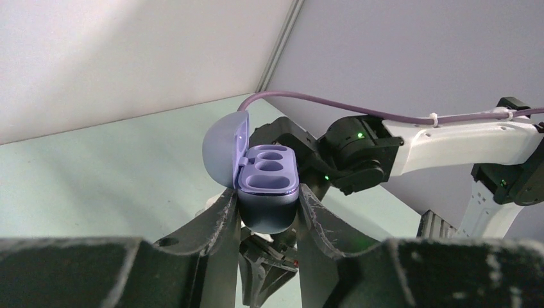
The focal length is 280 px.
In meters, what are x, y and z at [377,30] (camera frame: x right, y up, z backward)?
(0.306, 0.366, -0.811)

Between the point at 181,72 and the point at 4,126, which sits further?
the point at 181,72

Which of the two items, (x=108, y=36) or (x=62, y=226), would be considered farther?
(x=108, y=36)

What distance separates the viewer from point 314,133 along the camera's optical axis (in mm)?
1015

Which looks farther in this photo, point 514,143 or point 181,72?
point 181,72

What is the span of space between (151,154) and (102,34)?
24.1cm

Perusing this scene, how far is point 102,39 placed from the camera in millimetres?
498

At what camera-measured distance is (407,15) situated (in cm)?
76.1

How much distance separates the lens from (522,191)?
1.175 feet

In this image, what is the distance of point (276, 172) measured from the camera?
123mm

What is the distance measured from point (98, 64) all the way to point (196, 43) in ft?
0.777

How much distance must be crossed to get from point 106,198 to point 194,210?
0.148 meters

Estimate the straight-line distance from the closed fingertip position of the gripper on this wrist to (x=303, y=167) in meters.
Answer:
0.182

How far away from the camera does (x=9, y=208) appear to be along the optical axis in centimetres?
39.6

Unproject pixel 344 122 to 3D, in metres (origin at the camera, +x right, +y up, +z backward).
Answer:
(0.088, 0.039, -0.343)

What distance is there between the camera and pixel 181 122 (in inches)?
28.36

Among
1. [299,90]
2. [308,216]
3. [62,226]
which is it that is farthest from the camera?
[299,90]

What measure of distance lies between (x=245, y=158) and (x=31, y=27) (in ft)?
1.582

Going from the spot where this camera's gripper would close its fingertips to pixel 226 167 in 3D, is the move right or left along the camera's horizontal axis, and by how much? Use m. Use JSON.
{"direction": "left", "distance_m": 0.019}

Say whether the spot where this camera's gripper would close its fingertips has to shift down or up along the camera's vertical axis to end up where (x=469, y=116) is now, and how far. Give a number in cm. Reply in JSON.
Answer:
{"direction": "up", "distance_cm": 6.7}

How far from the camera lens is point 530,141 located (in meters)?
0.329

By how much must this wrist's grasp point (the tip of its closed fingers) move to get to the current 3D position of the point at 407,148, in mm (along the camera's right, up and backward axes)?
(154, 26, -163)

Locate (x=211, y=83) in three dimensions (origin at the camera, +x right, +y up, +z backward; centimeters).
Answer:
(-18.6, 20.9, -81.8)

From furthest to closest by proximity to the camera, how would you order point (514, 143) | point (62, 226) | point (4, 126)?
point (4, 126), point (62, 226), point (514, 143)

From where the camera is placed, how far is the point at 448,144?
32.4cm

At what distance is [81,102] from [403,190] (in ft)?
3.008

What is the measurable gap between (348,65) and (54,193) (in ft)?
2.679
